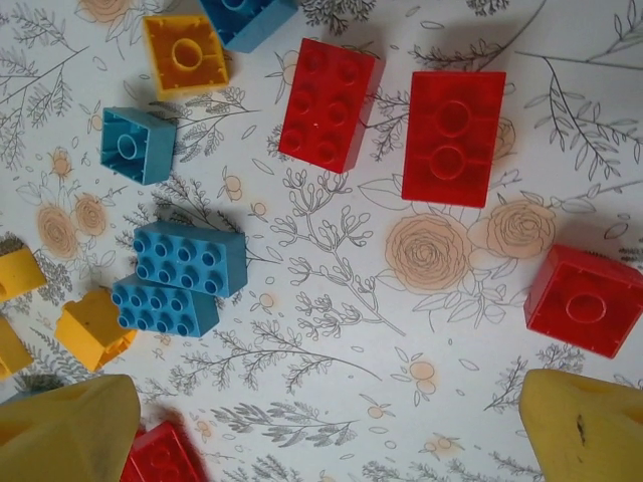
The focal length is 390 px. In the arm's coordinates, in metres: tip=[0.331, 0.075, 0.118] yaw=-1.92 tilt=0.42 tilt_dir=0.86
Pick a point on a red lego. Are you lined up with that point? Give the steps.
Red lego: pixel (454, 114)
Where the gripper would land: (412, 254)
Error right in the image ≈ 0.016 m
Error up in the image ≈ 0.063 m
Image right, in the arm's axes = (cos(yaw), sin(yaw)) = (cos(-1.92), sin(-1.92)) = (-0.342, -0.940)
Image up, in the arm's axes = (-sin(yaw), cos(yaw)) = (0.940, -0.342)
Move = error right × image right + error up × image up = 0.016 × (-0.342, -0.940) + 0.063 × (0.940, -0.342) = (0.054, -0.037) m
New position = tip + move = (0.331, 0.075) + (0.054, -0.037) = (0.385, 0.038) m
Length of the move = √(0.054² + (-0.037)²) = 0.065 m
Lined up (within 0.02 m)? 0.065 ≥ 0.02, so no
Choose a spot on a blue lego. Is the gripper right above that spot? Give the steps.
Blue lego: pixel (137, 148)
Where the gripper would land: (412, 254)
Error right in the image ≈ -0.140 m
Error up in the image ≈ 0.050 m
Image right, in the arm's axes = (cos(yaw), sin(yaw)) = (cos(-1.92), sin(-1.92)) = (-0.342, -0.940)
Image up, in the arm's axes = (-sin(yaw), cos(yaw)) = (0.940, -0.342)
Move = error right × image right + error up × image up = -0.140 × (-0.342, -0.940) + 0.050 × (0.940, -0.342) = (0.095, 0.114) m
New position = tip + move = (0.331, 0.075) + (0.095, 0.114) = (0.426, 0.189) m
Length of the move = √(0.095² + 0.114²) = 0.148 m
Lined up (within 0.02 m)? 0.148 ≥ 0.02, so no
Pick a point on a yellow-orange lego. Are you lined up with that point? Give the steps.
Yellow-orange lego: pixel (90, 331)
Where the gripper would land: (412, 254)
Error right in the image ≈ -0.197 m
Error up in the image ≈ -0.066 m
Image right, in the arm's axes = (cos(yaw), sin(yaw)) = (cos(-1.92), sin(-1.92)) = (-0.342, -0.940)
Image up, in the arm's axes = (-sin(yaw), cos(yaw)) = (0.940, -0.342)
Move = error right × image right + error up × image up = -0.197 × (-0.342, -0.940) + (-0.066) × (0.940, -0.342) = (0.005, 0.208) m
New position = tip + move = (0.331, 0.075) + (0.005, 0.208) = (0.336, 0.283) m
Length of the move = √(0.005² + 0.208²) = 0.208 m
Lined up (within 0.02 m)? 0.208 ≥ 0.02, so no
